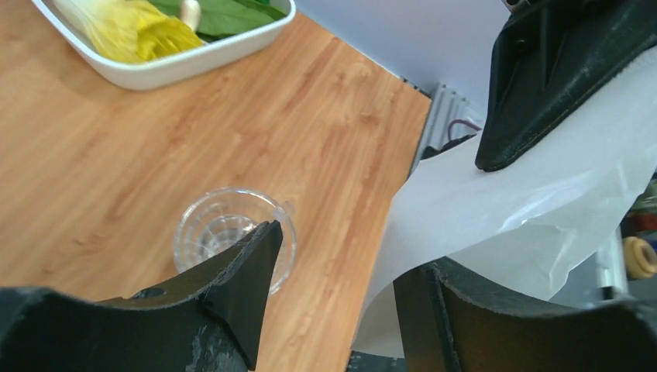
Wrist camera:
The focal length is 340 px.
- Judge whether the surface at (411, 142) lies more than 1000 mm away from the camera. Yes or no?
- no
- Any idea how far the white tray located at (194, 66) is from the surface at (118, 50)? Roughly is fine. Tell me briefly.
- roughly 108 mm
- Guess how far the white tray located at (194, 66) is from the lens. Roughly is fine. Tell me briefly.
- About 502 mm.
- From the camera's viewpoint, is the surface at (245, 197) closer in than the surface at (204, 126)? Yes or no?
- yes
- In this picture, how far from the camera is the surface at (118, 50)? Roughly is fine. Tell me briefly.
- I'd estimate 412 mm.
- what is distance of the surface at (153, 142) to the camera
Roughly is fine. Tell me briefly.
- The depth is 474 mm.
